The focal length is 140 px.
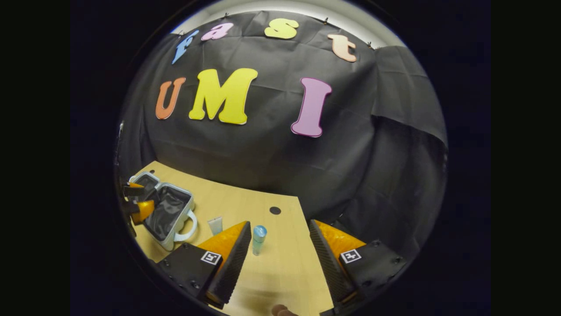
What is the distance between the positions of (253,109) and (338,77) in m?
0.502

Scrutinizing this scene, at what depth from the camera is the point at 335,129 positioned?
704 mm

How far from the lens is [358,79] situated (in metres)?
0.583

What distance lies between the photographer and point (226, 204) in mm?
640

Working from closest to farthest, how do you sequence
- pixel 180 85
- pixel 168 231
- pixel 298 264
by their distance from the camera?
pixel 168 231 < pixel 298 264 < pixel 180 85

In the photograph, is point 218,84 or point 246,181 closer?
point 218,84

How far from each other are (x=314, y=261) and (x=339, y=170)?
1.951 feet

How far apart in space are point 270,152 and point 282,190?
269mm

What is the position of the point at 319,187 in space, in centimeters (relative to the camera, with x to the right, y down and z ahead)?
(24.9, 11.3, 84.9)

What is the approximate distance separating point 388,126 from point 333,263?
938 mm

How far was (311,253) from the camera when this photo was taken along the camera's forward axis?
1.544 feet

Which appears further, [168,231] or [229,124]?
[229,124]

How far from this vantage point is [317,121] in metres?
0.668

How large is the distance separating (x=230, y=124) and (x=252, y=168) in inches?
11.06

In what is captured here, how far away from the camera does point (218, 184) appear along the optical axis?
77.7 cm

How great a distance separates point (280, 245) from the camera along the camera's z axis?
1.593 feet

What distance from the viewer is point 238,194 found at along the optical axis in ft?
2.428

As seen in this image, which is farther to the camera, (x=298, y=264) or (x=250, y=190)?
(x=250, y=190)

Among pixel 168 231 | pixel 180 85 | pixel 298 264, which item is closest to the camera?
pixel 168 231

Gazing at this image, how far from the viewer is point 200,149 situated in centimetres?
68.4

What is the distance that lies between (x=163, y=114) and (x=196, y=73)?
31.8 centimetres

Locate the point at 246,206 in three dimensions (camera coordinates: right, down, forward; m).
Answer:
(-0.153, 0.191, 0.669)

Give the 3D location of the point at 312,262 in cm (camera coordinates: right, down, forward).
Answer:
(12.6, 38.7, 42.3)
